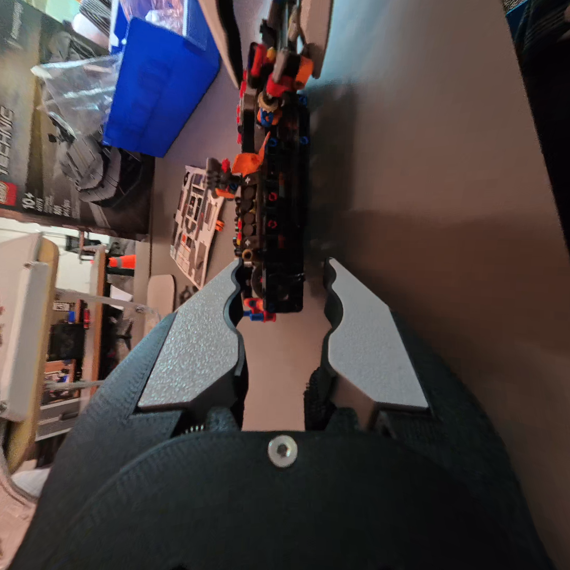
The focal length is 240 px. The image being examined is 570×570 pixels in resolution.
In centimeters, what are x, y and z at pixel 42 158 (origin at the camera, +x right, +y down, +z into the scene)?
(-45.5, -23.6, 44.9)

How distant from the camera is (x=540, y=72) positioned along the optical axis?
0.319 feet

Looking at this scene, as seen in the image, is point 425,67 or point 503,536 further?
point 425,67

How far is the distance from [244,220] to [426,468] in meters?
0.140

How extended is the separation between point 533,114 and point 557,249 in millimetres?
57

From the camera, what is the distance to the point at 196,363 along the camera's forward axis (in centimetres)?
7.2

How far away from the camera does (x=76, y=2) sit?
4.649 metres

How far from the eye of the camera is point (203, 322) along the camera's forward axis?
0.087 m

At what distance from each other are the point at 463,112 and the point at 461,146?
0.017 metres

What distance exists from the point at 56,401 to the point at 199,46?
261.2 centimetres

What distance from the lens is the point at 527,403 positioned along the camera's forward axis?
9.2cm

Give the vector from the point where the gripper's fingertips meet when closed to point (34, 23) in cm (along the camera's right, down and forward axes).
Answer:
(-46.0, -46.4, 28.7)

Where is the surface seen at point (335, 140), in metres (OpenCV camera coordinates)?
(0.036, -0.103, 0.170)

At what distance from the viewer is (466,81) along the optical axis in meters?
0.114

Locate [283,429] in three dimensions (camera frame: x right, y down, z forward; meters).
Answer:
(-0.001, 0.114, 0.189)

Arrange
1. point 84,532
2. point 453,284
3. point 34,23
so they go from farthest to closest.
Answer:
point 34,23 > point 453,284 > point 84,532

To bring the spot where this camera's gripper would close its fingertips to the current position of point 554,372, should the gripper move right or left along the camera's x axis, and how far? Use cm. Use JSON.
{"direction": "right", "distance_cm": 9.9}

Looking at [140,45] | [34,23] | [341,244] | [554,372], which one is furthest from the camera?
[34,23]

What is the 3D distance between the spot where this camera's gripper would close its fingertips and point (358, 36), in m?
0.160

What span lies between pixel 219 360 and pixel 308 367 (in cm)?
11.5

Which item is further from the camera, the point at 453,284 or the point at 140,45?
the point at 140,45

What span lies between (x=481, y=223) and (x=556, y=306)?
0.042 meters

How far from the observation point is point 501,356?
99mm

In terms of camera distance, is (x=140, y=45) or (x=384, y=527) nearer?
(x=384, y=527)

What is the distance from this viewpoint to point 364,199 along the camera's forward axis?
15.0 centimetres

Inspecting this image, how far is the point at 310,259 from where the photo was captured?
0.594 ft

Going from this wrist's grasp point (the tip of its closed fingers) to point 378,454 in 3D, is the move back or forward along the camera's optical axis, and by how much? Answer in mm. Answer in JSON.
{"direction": "back", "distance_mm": 103}
